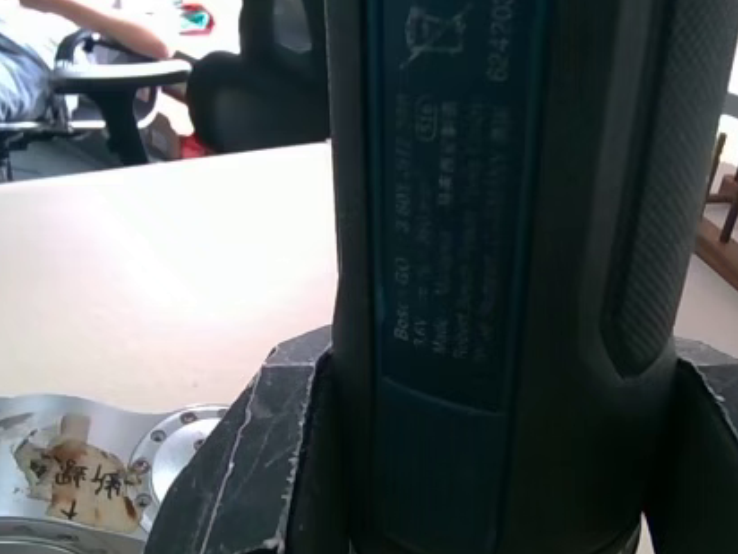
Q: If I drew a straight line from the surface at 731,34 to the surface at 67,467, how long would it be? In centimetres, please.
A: Around 22.5 cm.
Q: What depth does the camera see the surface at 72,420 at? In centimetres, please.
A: 23.5 cm or so.
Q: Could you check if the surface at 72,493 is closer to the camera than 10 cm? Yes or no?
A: No
